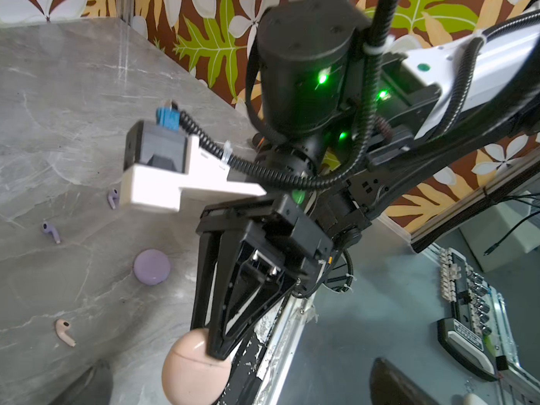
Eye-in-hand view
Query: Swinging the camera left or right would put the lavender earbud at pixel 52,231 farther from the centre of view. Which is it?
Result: Right
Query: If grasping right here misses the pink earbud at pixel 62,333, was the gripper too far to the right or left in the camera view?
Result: Right
